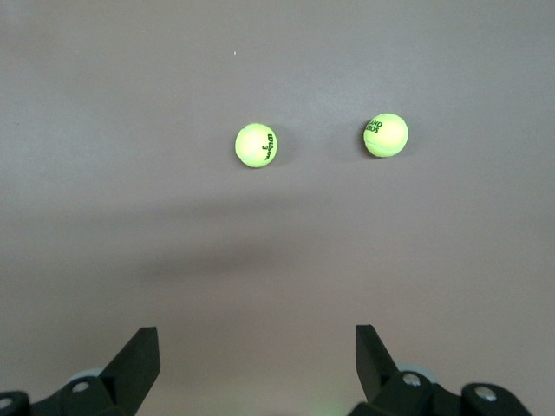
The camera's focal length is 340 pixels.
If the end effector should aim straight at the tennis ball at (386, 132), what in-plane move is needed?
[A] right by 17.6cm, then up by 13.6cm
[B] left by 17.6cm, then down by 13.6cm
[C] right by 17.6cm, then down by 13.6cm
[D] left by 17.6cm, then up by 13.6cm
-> [A]
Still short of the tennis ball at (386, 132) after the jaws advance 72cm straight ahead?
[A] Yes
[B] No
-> [B]
